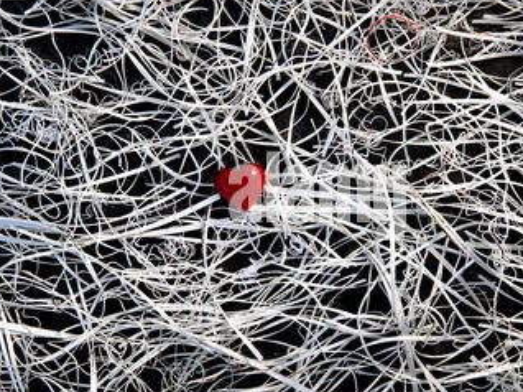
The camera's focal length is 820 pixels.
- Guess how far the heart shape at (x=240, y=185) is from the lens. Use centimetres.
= 34.8
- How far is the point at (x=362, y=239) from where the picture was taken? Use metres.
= 0.356
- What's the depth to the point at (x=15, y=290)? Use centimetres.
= 35.5
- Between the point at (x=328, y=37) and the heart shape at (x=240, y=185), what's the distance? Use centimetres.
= 7.5
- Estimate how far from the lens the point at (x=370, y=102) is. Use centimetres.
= 35.8
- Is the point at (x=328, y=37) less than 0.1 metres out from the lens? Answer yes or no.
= No
